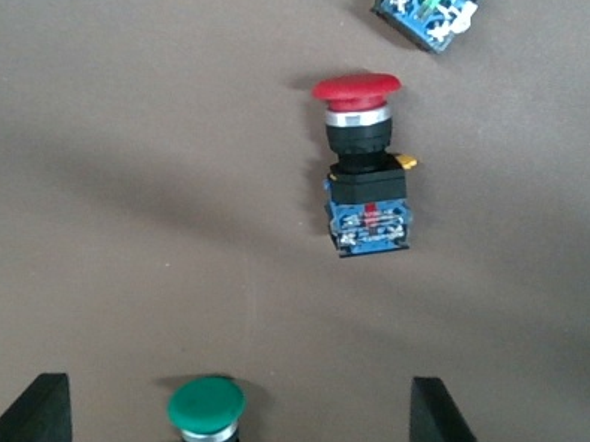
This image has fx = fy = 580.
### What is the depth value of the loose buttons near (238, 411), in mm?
286 millimetres.

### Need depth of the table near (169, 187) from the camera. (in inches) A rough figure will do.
11 inches.

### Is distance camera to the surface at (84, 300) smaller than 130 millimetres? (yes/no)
No.

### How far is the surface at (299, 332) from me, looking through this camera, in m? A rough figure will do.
0.30 metres.

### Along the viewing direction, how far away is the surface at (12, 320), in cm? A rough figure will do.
29 centimetres.

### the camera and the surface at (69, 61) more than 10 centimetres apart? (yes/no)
Yes.

